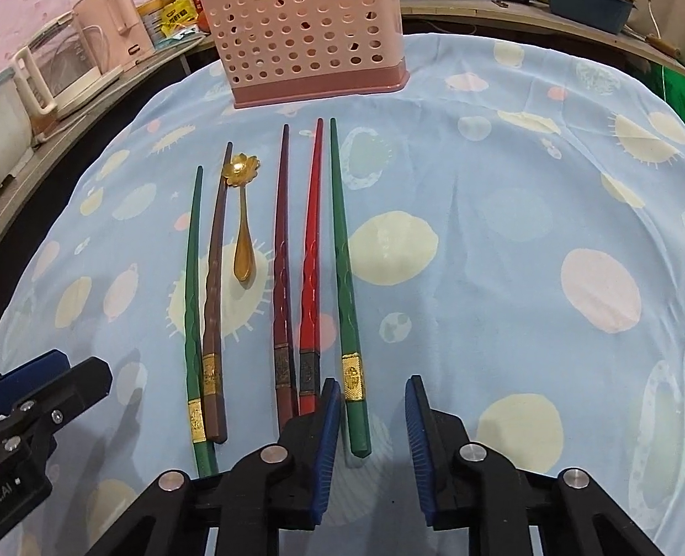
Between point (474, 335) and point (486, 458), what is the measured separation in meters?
0.070

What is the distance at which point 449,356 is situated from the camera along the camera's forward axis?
129 millimetres

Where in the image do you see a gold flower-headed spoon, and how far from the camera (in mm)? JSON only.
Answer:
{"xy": [241, 222], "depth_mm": 204}

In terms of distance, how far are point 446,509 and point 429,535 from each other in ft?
0.172

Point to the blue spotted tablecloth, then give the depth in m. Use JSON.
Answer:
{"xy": [536, 242], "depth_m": 0.152}

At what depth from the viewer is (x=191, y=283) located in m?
0.182

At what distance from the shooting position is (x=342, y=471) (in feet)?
0.367

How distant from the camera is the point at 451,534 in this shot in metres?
0.089

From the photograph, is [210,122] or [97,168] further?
[97,168]

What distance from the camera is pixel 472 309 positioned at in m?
0.138

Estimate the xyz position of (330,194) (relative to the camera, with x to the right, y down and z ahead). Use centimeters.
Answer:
(-0.7, -5.0, 20.2)

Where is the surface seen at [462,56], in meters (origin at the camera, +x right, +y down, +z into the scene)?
(0.122, -0.245, 0.299)

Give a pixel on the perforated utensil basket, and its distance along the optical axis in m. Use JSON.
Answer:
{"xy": [310, 21], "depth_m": 0.238}

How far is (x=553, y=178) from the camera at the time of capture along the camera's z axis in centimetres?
17.3

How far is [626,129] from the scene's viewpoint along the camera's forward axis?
0.611 ft

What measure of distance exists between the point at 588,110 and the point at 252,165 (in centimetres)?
27.9

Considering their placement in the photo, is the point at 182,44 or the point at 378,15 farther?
the point at 182,44

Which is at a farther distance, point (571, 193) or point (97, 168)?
point (97, 168)

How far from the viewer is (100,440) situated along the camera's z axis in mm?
134

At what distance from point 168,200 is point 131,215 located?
40 mm
